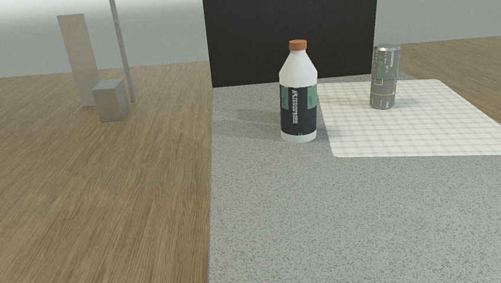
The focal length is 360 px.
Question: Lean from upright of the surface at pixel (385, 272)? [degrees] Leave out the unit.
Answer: 90

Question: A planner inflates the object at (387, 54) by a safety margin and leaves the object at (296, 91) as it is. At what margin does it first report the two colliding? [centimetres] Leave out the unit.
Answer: 18.0

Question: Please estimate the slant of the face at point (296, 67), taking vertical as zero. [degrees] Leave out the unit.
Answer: 31

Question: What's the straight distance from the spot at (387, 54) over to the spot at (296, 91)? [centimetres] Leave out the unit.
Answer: 24.6

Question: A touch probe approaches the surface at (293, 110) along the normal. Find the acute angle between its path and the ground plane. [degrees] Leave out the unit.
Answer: 0

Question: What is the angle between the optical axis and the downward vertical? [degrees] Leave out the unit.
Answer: 64

